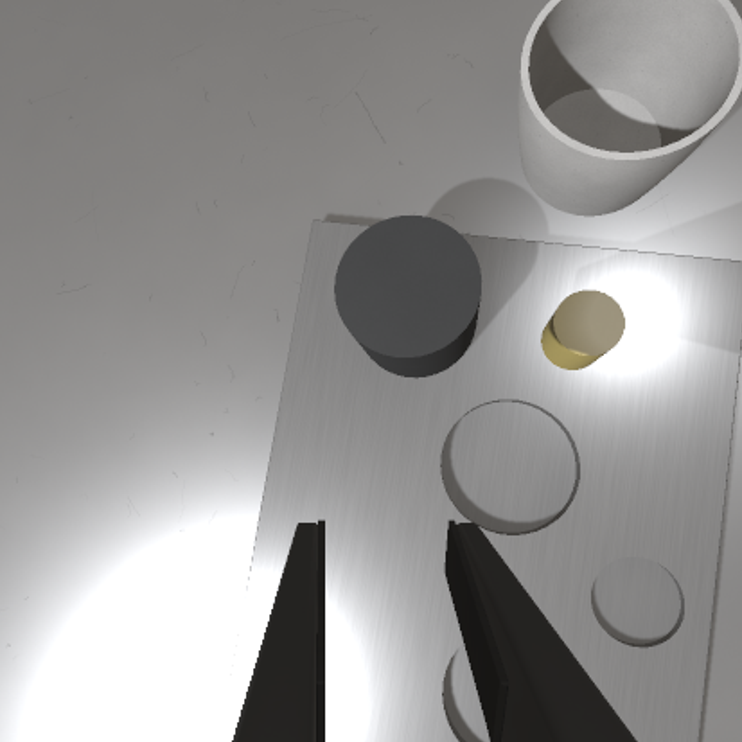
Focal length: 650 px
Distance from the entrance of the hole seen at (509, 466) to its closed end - 0.8 cm
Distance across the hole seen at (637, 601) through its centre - 2.9 cm
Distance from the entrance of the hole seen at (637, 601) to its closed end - 0.4 cm
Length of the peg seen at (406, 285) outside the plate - 4.6 cm
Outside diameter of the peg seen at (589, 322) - 2.1 cm
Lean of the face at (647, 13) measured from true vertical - 4°
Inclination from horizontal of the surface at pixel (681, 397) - 0°
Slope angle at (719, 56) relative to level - 87°
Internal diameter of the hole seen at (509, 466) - 4.7 cm
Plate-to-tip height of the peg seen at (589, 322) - 3.0 cm
